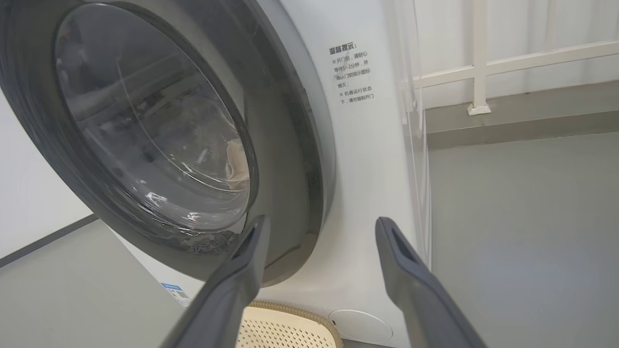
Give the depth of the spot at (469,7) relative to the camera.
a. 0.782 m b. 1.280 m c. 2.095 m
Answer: a. 0.782 m
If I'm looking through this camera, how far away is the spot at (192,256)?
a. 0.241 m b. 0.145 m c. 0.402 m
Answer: c. 0.402 m
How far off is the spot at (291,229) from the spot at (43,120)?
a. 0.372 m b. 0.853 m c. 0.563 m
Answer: a. 0.372 m
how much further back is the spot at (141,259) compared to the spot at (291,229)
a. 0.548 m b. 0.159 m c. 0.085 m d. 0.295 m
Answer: d. 0.295 m
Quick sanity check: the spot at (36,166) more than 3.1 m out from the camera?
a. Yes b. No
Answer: b. No
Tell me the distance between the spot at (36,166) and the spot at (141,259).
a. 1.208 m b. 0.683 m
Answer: a. 1.208 m
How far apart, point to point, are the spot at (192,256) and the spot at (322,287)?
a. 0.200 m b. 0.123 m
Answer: a. 0.200 m
